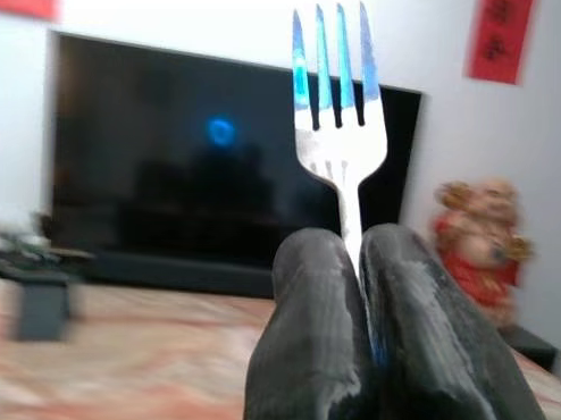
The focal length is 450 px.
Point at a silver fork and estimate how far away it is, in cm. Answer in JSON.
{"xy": [344, 154], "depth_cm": 11.9}
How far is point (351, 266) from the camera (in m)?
0.09
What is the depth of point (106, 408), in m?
0.43
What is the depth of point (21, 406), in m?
0.41
